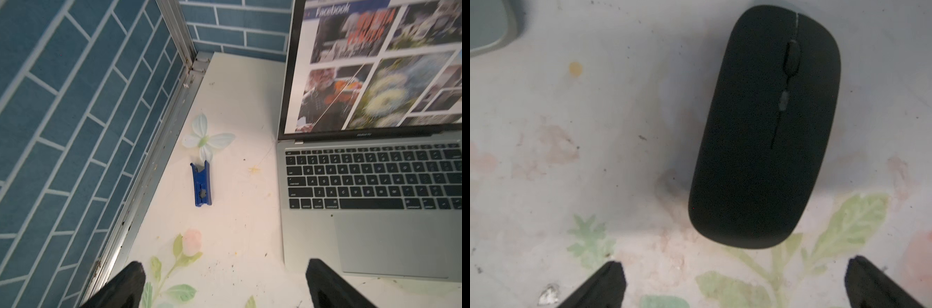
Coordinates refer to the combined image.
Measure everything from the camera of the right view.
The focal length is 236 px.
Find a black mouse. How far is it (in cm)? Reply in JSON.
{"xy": [764, 127], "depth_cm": 10.6}
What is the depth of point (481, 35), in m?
0.096
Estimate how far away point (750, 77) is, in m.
0.105
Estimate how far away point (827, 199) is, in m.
0.133
